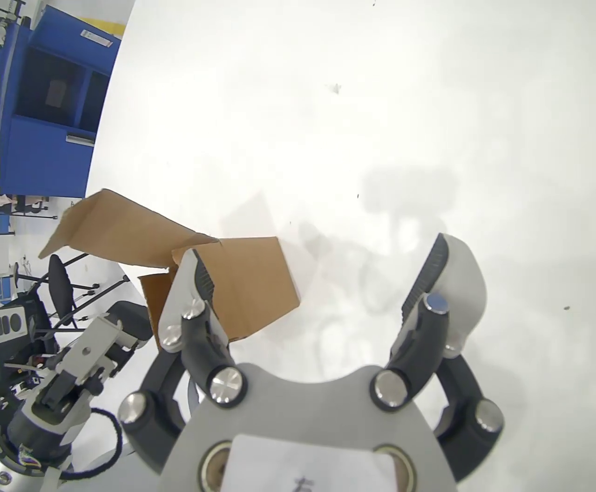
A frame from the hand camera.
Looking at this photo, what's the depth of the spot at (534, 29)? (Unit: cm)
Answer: 14.4 cm.
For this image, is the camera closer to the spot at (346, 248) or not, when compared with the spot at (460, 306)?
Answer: No.
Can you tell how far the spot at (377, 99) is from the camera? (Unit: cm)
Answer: 19.5 cm.
